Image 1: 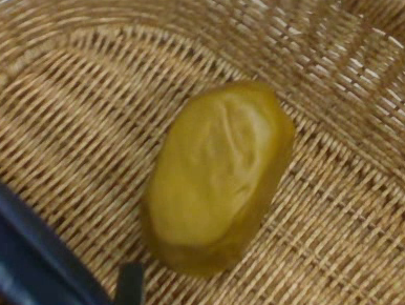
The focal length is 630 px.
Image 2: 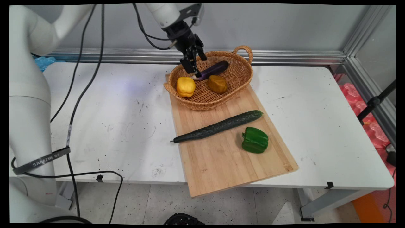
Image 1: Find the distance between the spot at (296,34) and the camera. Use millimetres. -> 314mm.
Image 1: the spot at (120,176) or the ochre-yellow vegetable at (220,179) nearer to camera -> The ochre-yellow vegetable at (220,179).
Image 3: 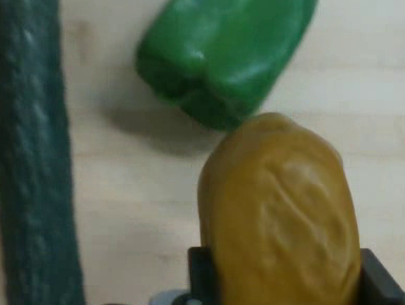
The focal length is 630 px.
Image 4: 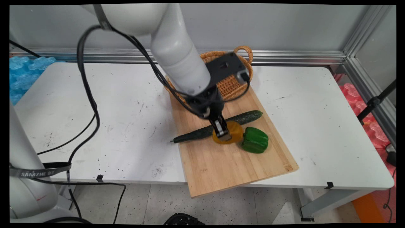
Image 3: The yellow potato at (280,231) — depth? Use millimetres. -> 166mm.
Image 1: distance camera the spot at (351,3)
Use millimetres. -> 283mm.
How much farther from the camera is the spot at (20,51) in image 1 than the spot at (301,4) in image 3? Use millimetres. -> 55mm.
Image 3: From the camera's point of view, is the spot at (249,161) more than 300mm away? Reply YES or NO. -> NO.
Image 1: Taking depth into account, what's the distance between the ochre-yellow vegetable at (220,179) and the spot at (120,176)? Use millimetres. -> 80mm.
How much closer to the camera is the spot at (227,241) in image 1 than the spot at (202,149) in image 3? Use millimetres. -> 64mm.
